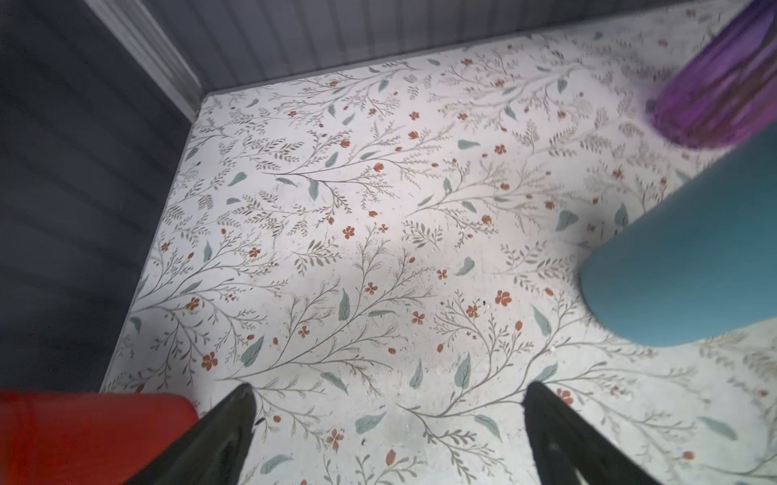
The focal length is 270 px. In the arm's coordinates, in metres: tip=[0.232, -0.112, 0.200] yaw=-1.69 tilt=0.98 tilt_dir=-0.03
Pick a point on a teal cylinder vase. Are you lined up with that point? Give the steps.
Teal cylinder vase: pixel (681, 280)
Where the gripper would land if it went straight down: (414, 403)
Offset right in the picture ≈ 0.190 m
Offset up in the picture ≈ 0.065 m
Picture right, in the arm's axes = (cos(yaw), sin(yaw)) = (cos(-1.69), sin(-1.69)) = (-0.119, -0.993)
Picture up, in the arm's axes = (-sin(yaw), cos(yaw)) = (0.993, -0.119)
Move = offset right × picture right + offset up × picture up = 0.190 × (-0.119, -0.993) + 0.065 × (0.993, -0.119) = (0.042, -0.196) m
New position = tip + move = (0.232, -0.112) + (0.042, -0.196) = (0.274, -0.308) m
Distance to move = √(0.042² + (-0.196)²) = 0.200 m
Lined up (within 0.02 m)? 0.200 ≥ 0.02, so no
